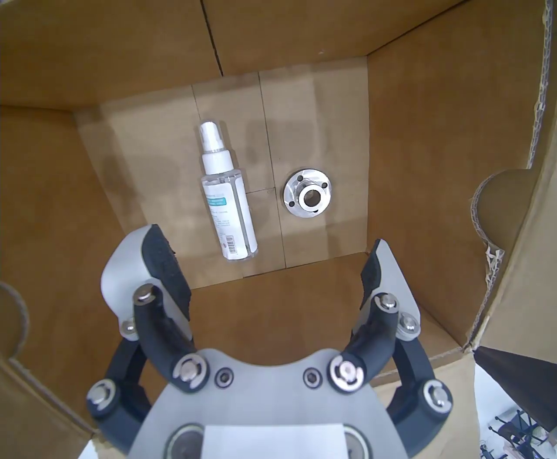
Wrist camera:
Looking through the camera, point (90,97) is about 160 millimetres away.
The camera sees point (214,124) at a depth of 186 millimetres.
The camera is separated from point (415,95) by 154 millimetres.
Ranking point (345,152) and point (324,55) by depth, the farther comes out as point (345,152).
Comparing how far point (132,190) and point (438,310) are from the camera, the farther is point (132,190).
